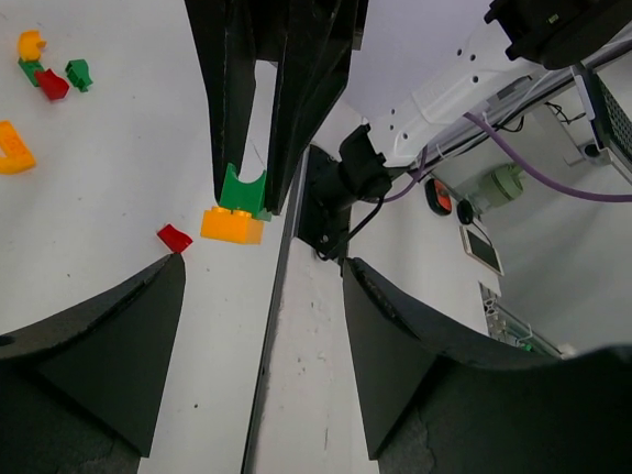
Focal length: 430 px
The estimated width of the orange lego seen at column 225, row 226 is 0.01 m.
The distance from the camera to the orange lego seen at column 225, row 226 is 0.15 m.
